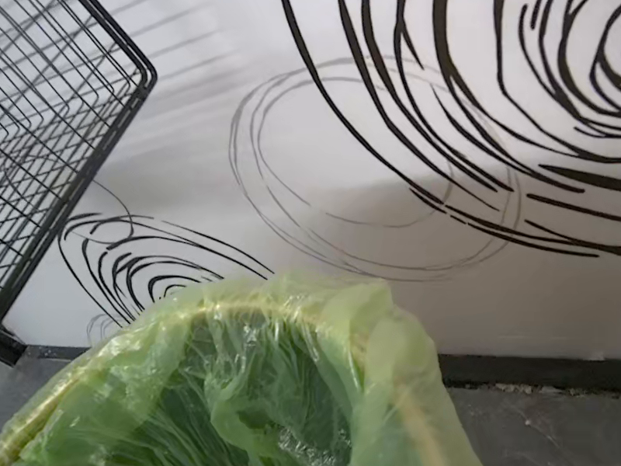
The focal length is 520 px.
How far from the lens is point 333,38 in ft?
0.88

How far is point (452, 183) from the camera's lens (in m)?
0.32

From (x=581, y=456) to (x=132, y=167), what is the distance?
1.273 ft

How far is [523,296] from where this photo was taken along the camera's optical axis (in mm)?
369

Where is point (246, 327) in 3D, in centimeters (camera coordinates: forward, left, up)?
(20.3, 2.3, -3.4)

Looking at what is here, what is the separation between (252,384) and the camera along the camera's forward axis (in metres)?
0.21

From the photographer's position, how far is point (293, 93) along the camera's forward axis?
307 mm

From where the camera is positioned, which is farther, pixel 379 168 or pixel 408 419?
pixel 379 168

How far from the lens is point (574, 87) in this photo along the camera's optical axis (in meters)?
0.24

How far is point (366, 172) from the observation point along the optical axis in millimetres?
336

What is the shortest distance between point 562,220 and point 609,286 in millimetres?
69

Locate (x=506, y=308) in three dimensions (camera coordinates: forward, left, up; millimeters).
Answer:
(387, -154, -55)

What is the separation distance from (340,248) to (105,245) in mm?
264

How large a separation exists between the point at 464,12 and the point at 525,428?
284 mm

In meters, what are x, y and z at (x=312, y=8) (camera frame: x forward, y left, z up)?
(0.258, -0.003, 0.102)

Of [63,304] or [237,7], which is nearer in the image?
[237,7]

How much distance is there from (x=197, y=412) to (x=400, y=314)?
4.16 inches

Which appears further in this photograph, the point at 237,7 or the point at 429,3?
the point at 237,7

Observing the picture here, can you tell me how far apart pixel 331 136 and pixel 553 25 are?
14.2cm

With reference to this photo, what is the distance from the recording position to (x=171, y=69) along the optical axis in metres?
0.33

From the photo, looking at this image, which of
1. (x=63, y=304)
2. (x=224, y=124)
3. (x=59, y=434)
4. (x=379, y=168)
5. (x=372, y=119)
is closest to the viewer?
(x=59, y=434)

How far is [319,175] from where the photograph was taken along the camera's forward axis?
35.4cm

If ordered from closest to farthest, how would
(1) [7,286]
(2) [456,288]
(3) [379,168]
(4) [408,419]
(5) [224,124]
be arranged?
(4) [408,419] < (1) [7,286] < (3) [379,168] < (5) [224,124] < (2) [456,288]
